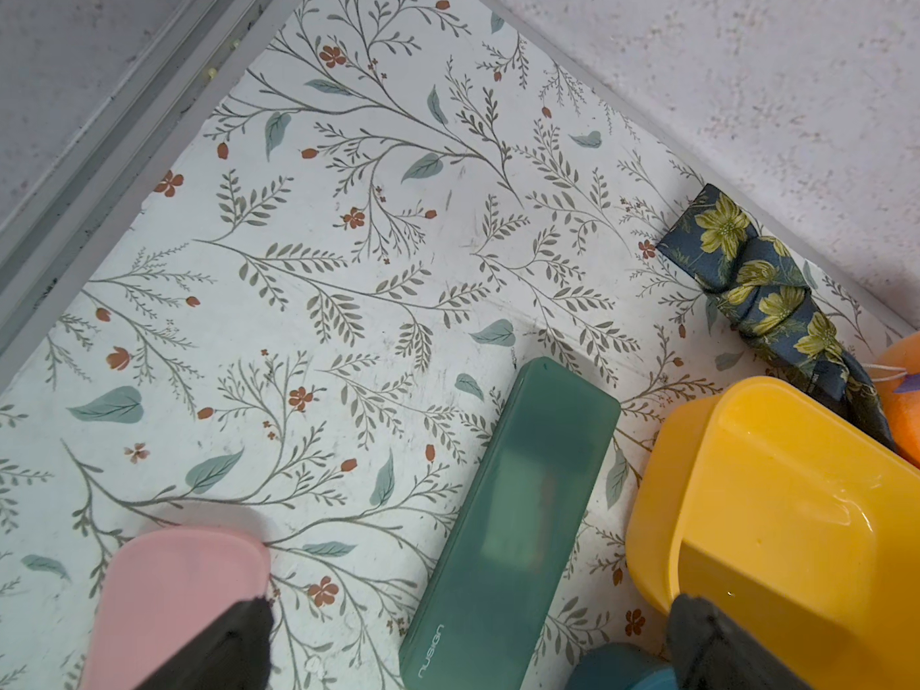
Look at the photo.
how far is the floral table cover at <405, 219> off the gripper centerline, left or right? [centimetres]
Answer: left 5 cm
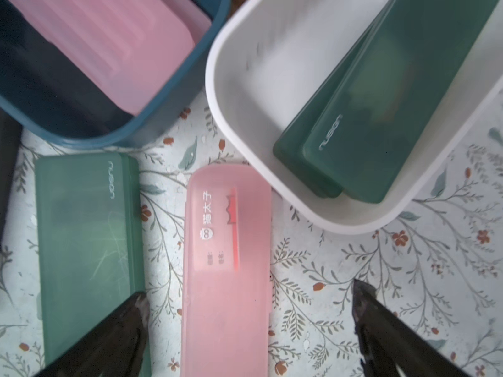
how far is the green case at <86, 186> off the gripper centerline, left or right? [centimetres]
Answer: left 13 cm
